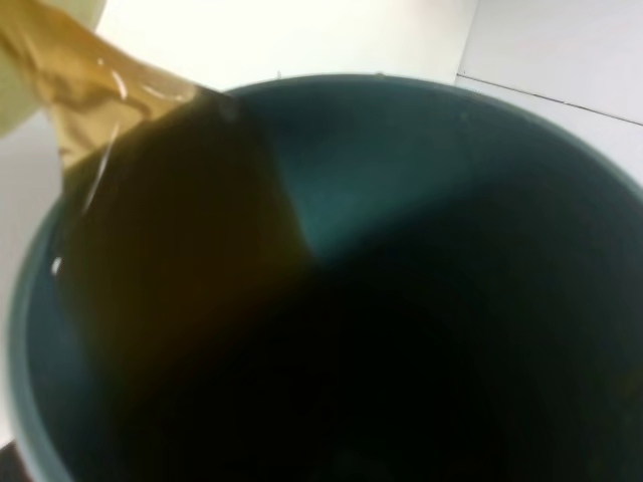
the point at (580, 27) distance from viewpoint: 1030 mm
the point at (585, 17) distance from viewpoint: 1030 mm
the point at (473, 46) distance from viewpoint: 1164 mm
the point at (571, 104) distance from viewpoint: 1016 mm
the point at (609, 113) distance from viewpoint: 969 mm
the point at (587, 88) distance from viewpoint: 1000 mm
